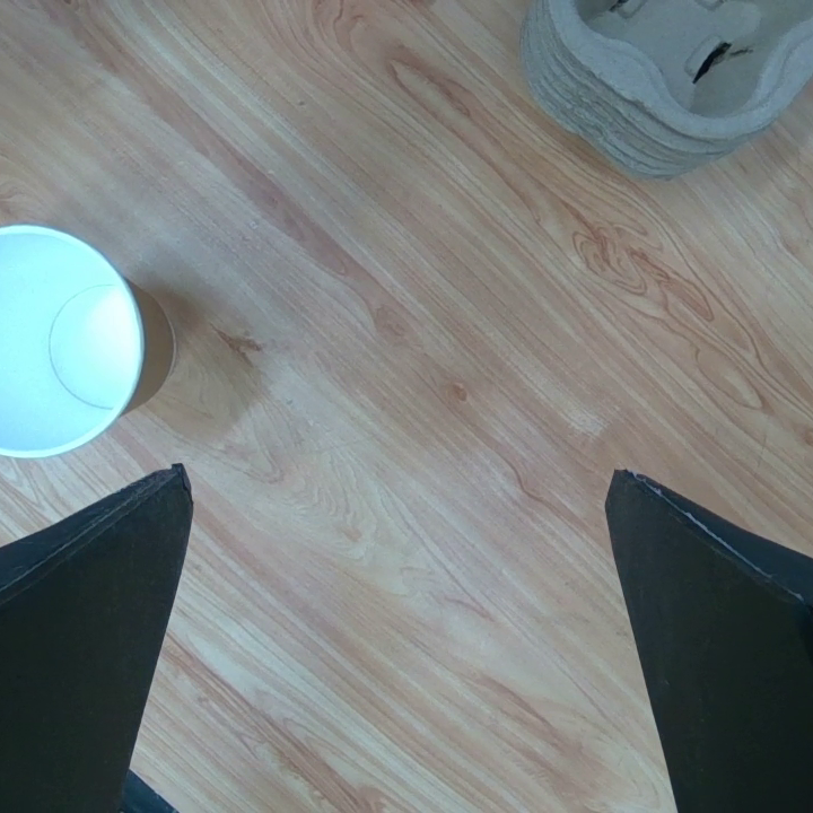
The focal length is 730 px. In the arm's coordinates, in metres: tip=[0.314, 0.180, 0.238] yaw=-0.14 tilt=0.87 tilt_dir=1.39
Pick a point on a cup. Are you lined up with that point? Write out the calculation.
Cup: pixel (26, 343)
Where the gripper would land if lowered vertically: (384, 433)
Error right in the picture: about -0.169 m
Error up in the picture: about 0.045 m
Picture right, in the arm's axes = (cos(yaw), sin(yaw)) = (cos(-0.14), sin(-0.14)) = (0.990, -0.140)
Picture up, in the arm's axes = (-sin(yaw), cos(yaw)) = (0.140, 0.990)
Move = error right * picture right + error up * picture up = -0.169 * (0.990, -0.140) + 0.045 * (0.140, 0.990) = (-0.161, 0.068) m
Goal = tip + move = (0.314, 0.180) + (-0.161, 0.068) = (0.153, 0.248) m
Distance to move = sqrt((-0.161)^2 + 0.068^2) = 0.175 m
Lined up (within 0.02 m)? 0.175 >= 0.02, so no
